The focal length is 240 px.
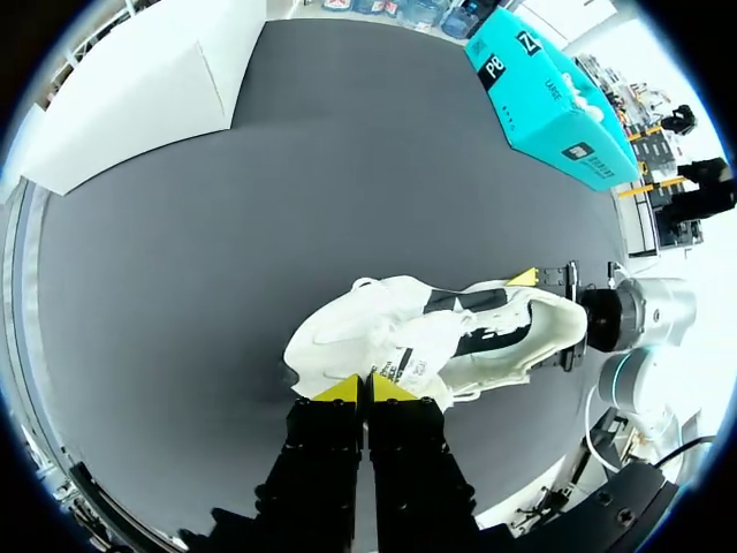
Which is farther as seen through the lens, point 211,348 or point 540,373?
point 540,373

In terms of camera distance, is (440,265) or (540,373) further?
(540,373)

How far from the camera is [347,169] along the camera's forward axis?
237mm

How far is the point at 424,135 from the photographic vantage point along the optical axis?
0.261 meters

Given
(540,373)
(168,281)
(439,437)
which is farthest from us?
(540,373)

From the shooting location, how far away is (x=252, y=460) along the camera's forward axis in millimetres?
201

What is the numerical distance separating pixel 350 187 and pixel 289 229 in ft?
0.249

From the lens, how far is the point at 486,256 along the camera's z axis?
10.74 inches

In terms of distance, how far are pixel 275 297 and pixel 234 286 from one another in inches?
1.70

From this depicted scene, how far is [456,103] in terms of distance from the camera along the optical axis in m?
0.279

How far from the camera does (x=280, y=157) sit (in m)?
0.221

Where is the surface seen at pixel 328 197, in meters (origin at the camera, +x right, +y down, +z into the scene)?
(-0.038, -0.085, 0.232)

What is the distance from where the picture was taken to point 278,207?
0.220m

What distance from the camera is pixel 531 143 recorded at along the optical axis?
0.888ft

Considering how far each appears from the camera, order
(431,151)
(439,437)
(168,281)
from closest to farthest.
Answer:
(439,437) < (168,281) < (431,151)

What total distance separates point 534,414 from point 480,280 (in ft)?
0.903

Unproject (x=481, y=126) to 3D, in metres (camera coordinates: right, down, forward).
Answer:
(0.178, -0.241, 0.287)

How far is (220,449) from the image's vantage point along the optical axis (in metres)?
0.193

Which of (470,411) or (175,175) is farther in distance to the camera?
(470,411)

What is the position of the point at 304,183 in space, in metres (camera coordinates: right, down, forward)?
(-0.062, -0.100, 0.226)

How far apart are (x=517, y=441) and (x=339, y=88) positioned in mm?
600

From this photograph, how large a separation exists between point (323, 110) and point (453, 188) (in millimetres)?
184

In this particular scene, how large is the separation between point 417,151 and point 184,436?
442 millimetres
